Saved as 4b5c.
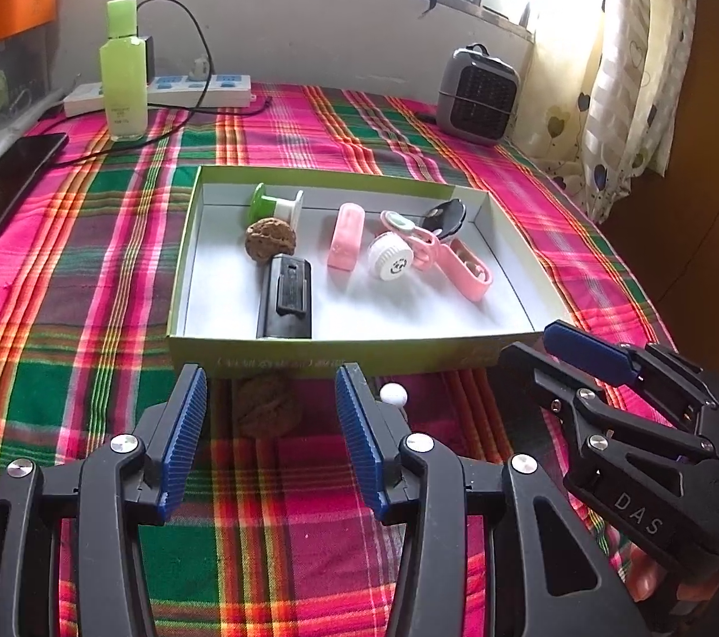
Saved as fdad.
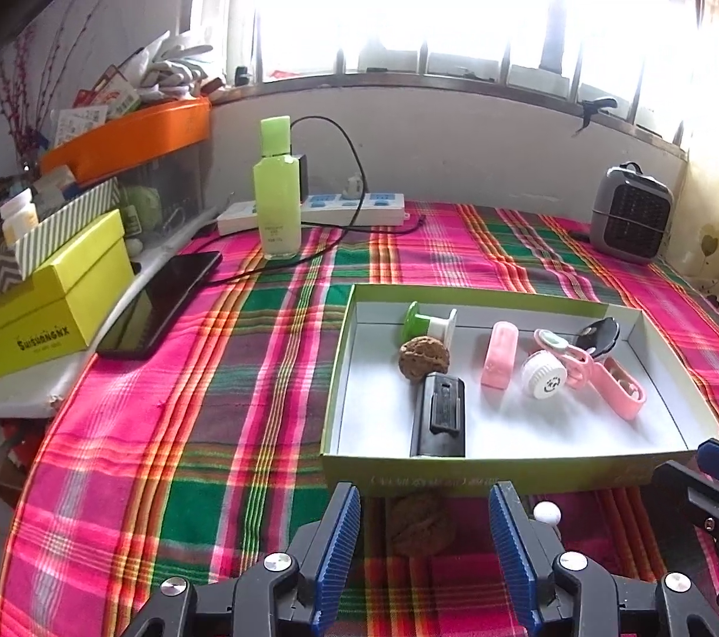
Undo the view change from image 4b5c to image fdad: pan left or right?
Right

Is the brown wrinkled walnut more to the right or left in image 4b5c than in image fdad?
Left

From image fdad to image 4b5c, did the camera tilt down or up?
Down

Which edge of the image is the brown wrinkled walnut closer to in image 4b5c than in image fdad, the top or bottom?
Top

